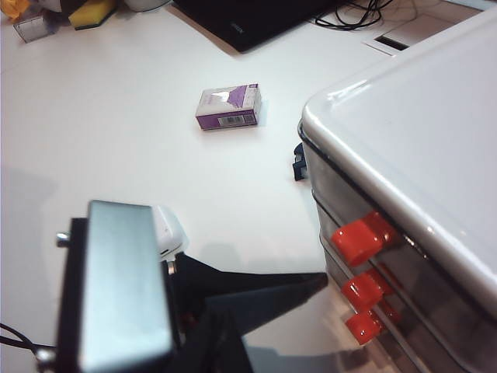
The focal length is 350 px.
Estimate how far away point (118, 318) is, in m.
0.096
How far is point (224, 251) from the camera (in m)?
0.327
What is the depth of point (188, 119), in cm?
48.7
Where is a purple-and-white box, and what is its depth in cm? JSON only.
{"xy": [234, 106], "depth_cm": 43.0}
